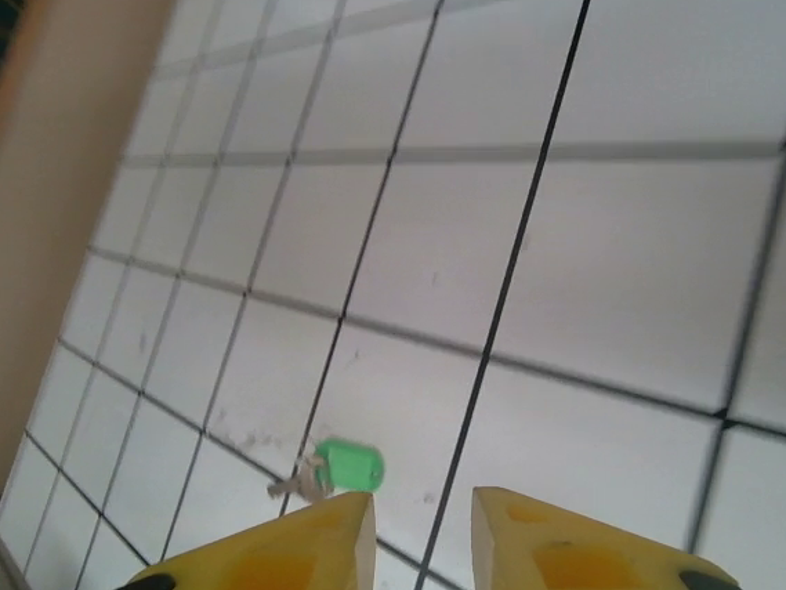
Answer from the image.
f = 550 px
### Find the real distance, not the image one, between the tile @ (633, 325) and the green key @ (346, 466).
6.2 inches.

### What width must the gripper clear to close on the tile?
3.6 inches.

### What depth does the camera see the tile at?
8.4 inches.

### please estimate depth for the green key
11.2 inches.

